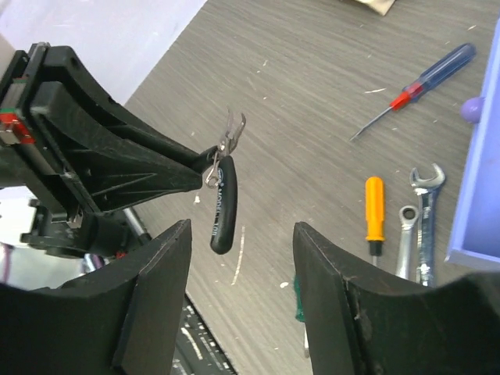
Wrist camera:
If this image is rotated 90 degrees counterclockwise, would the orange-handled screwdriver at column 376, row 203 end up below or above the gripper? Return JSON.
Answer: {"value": "above"}
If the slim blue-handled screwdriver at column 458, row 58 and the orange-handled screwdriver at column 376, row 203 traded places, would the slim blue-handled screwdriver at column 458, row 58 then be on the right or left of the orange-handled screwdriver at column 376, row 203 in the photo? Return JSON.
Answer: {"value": "left"}
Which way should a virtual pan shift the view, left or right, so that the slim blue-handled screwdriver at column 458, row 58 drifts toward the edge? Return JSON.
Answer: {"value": "left"}
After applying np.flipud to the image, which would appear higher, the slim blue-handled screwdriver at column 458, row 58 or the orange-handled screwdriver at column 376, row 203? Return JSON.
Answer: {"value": "the orange-handled screwdriver"}
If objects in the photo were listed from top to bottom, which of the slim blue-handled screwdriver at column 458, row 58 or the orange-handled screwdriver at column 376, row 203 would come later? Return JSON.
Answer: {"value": "the orange-handled screwdriver"}
